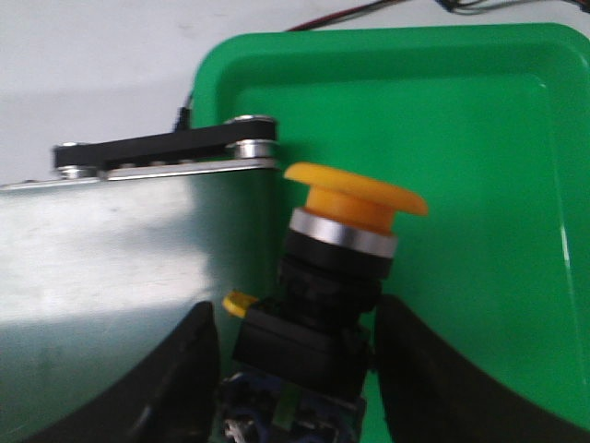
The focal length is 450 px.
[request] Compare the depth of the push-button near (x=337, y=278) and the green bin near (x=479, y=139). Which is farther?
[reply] green bin
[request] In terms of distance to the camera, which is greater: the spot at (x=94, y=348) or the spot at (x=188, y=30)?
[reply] spot at (x=188, y=30)
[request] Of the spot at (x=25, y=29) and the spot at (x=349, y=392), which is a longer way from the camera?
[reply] spot at (x=25, y=29)
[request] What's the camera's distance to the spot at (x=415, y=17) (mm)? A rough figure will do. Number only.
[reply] 306
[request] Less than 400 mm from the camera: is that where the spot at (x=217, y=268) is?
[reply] Yes.
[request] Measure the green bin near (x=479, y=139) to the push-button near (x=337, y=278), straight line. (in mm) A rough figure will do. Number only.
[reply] 245
